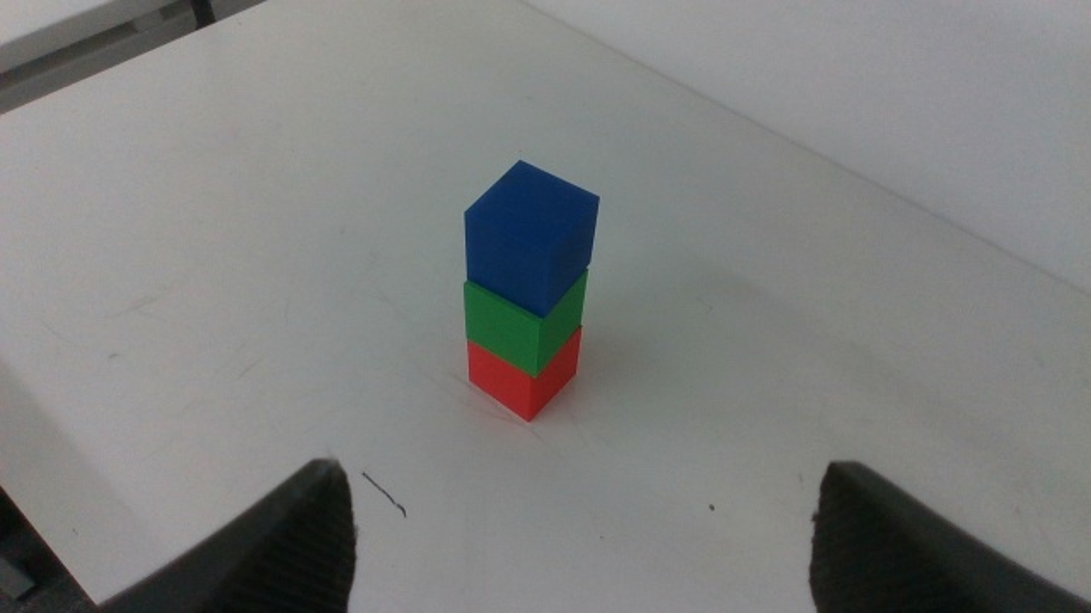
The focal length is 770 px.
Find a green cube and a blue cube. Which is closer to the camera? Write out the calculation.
Green cube: pixel (524, 338), depth ≈ 42.0 cm
Blue cube: pixel (532, 218), depth ≈ 38.0 cm
Compare the depths: 38.0 < 42.0
Answer: blue cube
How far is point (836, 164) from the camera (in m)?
0.668
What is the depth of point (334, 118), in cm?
66.0
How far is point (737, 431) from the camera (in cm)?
48.3
